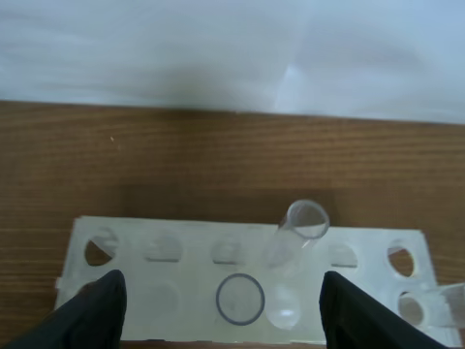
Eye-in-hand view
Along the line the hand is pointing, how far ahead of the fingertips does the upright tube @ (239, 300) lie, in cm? 3.4 cm
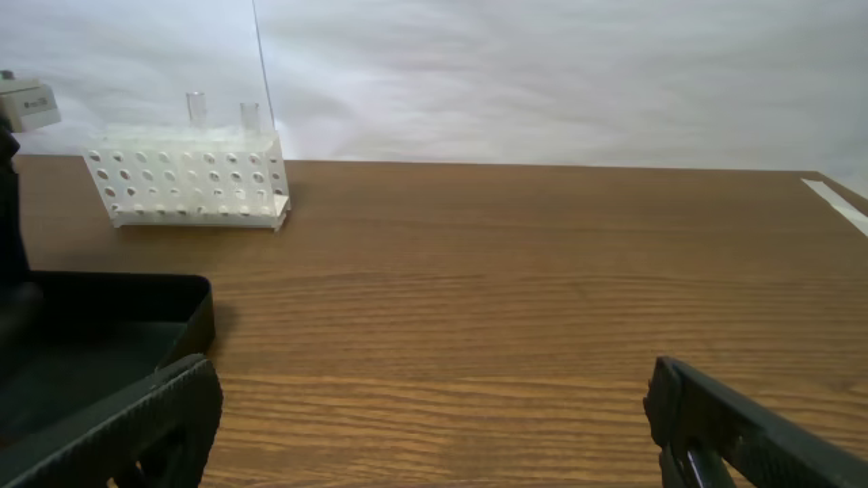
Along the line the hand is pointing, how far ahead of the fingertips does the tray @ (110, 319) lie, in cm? 16.8 cm
